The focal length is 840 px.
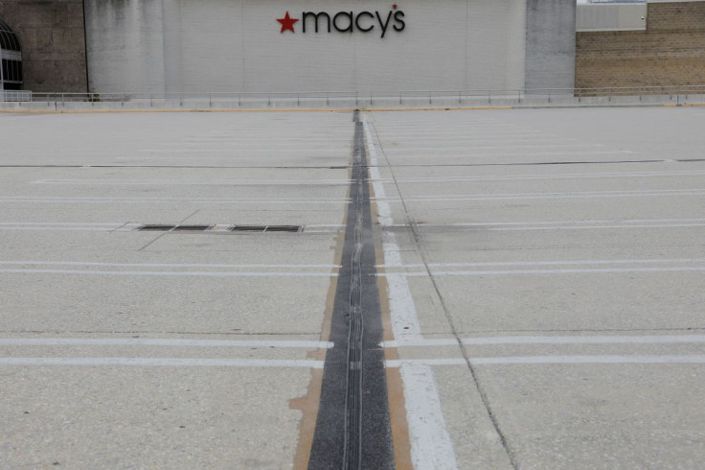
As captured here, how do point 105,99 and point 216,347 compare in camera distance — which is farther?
point 105,99

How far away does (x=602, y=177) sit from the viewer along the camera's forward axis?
13758 millimetres

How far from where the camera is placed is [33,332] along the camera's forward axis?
5.69m

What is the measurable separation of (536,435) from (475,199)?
802 cm

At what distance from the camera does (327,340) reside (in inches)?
215

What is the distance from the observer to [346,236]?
9.12 meters

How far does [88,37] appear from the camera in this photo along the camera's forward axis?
56625mm

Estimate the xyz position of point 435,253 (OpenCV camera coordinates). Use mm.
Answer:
(807, 182, 8219)

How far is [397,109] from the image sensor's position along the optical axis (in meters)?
45.9

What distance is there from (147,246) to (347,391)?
465 cm

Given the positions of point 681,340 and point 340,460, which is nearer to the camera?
point 340,460

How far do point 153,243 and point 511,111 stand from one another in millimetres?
36455

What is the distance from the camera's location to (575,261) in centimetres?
774

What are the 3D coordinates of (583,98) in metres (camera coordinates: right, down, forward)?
(13.56, -8.00, 49.44)

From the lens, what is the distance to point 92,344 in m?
5.42

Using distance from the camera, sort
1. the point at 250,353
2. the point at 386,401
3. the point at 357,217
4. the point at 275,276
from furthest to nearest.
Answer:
the point at 357,217, the point at 275,276, the point at 250,353, the point at 386,401

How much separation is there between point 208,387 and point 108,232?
5209mm

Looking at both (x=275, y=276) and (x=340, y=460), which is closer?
(x=340, y=460)

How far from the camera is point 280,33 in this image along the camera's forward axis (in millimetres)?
55812

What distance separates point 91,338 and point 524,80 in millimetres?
52901

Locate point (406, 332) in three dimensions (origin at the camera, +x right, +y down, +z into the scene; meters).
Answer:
(0.36, 0.64, 5.59)

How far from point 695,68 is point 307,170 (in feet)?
156

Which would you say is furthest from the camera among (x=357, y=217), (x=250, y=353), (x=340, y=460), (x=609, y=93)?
(x=609, y=93)
